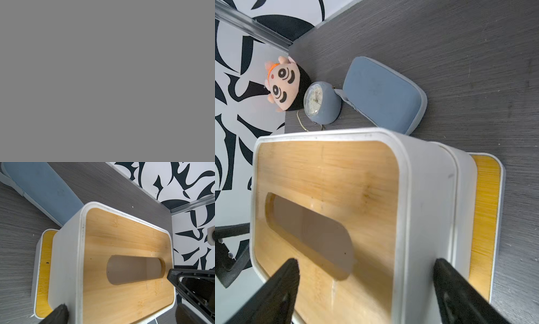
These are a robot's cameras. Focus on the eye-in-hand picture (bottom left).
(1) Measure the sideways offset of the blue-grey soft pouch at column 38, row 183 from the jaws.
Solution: left: 16.4 cm
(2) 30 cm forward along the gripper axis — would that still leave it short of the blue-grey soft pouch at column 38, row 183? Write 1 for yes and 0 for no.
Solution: 0
